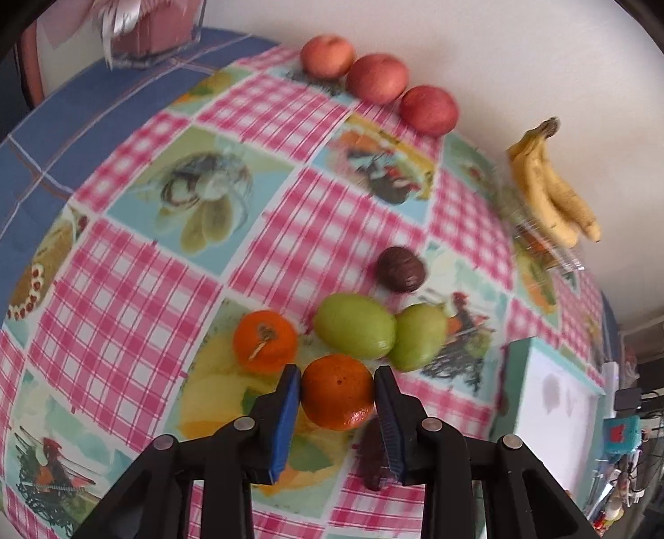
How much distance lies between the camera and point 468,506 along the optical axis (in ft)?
0.124

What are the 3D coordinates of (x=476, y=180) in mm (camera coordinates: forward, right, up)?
(327, 197, 128)

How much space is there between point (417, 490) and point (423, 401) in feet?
0.242

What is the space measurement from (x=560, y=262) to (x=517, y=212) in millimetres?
111

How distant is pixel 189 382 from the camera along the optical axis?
13.8cm

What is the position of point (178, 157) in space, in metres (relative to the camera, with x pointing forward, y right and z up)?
(0.194, -0.130, 0.099)

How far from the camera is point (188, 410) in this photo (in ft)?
0.428

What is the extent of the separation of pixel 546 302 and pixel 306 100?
0.386 metres

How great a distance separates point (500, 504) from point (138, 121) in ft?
1.179

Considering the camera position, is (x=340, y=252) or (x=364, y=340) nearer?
(x=364, y=340)

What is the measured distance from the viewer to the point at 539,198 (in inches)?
9.66

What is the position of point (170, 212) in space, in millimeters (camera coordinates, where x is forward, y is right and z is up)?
(175, -119, 45)

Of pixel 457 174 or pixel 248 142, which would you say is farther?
pixel 457 174

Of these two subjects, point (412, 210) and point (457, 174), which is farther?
point (457, 174)

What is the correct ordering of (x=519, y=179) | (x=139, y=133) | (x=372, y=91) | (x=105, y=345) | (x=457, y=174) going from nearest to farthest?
(x=105, y=345), (x=139, y=133), (x=519, y=179), (x=372, y=91), (x=457, y=174)

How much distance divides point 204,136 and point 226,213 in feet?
0.302

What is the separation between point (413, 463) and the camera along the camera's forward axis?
0.060 m

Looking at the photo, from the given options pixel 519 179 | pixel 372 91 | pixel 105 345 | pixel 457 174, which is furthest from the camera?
pixel 457 174

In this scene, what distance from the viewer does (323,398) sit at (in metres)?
0.106

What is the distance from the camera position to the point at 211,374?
144 mm

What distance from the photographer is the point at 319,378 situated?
0.363 ft

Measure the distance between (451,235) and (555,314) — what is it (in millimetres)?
207

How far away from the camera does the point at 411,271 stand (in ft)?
0.624
